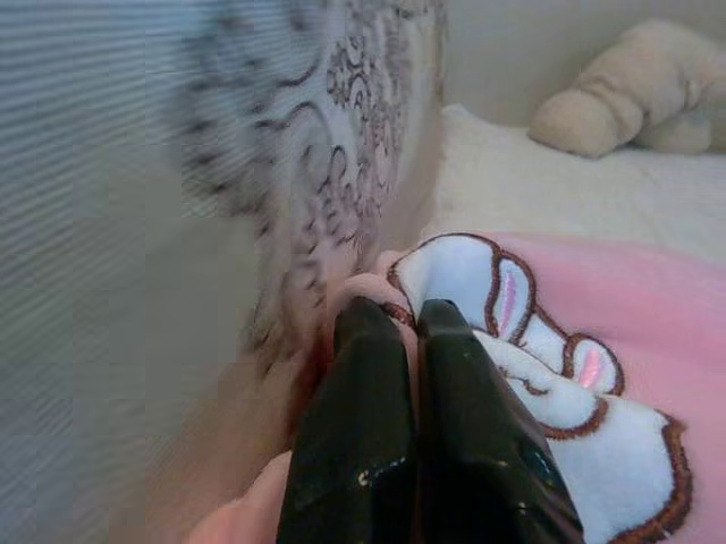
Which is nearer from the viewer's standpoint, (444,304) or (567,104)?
(444,304)

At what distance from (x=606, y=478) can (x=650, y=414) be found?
0.063 ft

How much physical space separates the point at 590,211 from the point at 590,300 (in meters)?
0.631

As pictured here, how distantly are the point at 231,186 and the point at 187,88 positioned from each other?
0.066 feet

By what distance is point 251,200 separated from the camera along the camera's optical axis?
0.323 feet

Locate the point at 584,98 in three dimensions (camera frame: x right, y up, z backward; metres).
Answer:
(0.445, 0.360, -0.935)

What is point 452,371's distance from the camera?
0.232 ft

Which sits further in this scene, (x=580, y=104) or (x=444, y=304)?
(x=580, y=104)

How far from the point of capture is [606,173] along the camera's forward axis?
82.1 centimetres

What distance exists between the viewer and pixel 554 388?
0.299ft

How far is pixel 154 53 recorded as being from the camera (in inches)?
2.83

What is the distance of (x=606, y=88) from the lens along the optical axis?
936mm

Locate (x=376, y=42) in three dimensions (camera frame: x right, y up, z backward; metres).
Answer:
(0.004, 0.098, -0.195)

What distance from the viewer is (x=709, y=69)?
934mm

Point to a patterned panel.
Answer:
(339, 135)

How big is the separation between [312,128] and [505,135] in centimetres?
86.4

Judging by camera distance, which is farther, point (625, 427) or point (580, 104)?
point (580, 104)

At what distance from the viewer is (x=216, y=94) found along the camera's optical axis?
0.278ft
